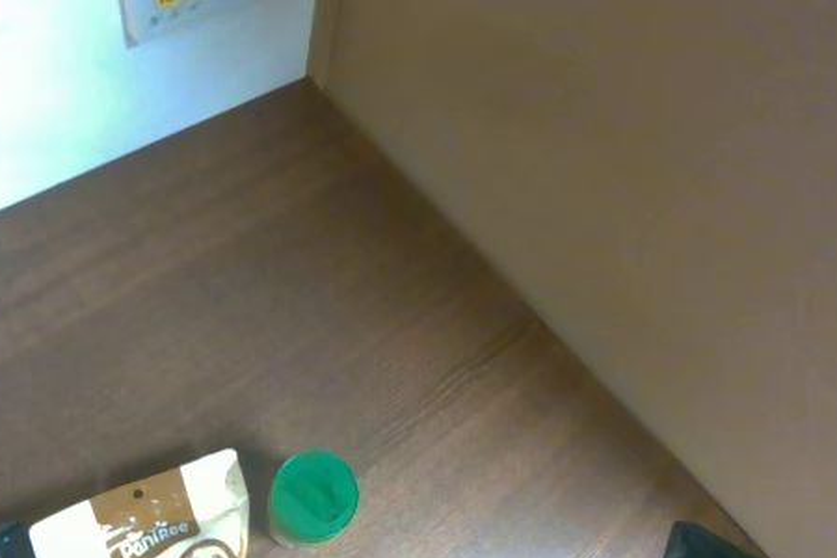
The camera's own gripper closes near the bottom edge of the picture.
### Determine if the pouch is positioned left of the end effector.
Yes.

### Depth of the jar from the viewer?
44.9cm.

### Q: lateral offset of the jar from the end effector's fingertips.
3.1cm left.

